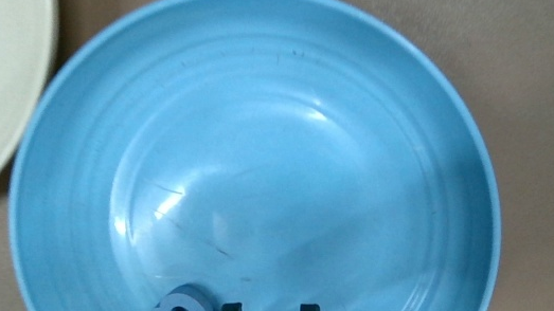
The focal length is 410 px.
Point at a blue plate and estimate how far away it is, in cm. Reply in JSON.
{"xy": [250, 144], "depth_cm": 18.2}
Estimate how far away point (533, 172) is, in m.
0.183
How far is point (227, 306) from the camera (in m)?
0.154
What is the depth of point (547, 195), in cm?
18.4
